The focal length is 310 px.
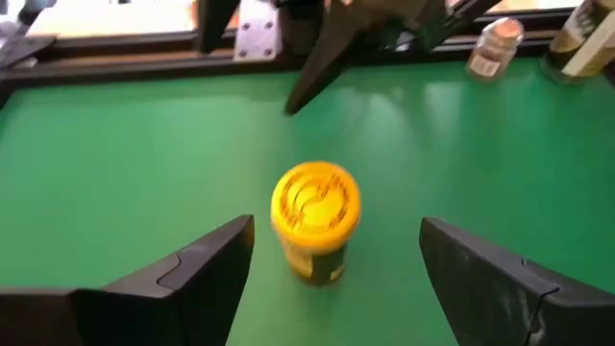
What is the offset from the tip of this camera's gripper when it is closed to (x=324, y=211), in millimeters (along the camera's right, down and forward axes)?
(-3, -1, 47)

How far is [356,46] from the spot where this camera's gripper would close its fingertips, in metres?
0.12

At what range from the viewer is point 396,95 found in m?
0.35

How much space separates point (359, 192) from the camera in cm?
28.9

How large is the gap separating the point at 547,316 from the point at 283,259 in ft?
0.71

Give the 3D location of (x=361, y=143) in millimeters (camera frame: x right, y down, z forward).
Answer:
(53, -34, 319)

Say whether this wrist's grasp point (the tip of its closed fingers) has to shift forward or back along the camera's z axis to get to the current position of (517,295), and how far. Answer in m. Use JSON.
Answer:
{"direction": "back", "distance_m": 0.048}

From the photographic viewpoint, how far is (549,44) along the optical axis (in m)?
0.37

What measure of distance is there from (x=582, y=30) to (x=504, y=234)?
0.797 feet

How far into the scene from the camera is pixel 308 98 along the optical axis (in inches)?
7.56

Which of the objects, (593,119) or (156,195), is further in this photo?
(593,119)

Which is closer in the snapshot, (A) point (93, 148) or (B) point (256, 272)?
(B) point (256, 272)

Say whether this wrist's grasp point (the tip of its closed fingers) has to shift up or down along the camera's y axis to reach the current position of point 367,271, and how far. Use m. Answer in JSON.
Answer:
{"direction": "down", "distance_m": 0.058}

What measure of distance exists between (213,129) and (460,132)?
0.26 m

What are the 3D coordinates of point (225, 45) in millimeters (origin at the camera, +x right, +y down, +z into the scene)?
(-107, -164, 388)

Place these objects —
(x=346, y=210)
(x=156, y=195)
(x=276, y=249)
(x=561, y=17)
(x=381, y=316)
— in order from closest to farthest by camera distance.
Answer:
(x=346, y=210) < (x=381, y=316) < (x=276, y=249) < (x=156, y=195) < (x=561, y=17)

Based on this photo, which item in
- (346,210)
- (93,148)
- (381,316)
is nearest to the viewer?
(346,210)

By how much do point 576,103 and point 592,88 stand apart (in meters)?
0.04

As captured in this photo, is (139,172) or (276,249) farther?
(139,172)

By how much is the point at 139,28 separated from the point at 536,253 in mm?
513

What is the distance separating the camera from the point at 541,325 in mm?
57

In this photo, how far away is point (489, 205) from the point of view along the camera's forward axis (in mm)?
280

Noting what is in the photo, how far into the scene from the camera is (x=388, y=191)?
28.9 cm

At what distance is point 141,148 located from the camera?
32.2 centimetres

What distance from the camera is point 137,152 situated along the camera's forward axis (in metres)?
0.32

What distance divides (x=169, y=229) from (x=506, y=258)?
0.869 ft

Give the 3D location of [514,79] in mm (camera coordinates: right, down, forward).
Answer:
(241, -115, 364)
